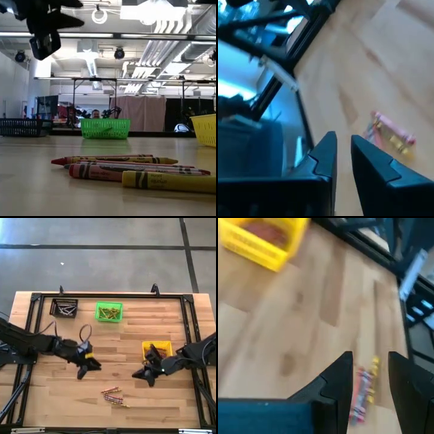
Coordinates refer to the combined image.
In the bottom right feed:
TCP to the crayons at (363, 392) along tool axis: 16.2 centimeters
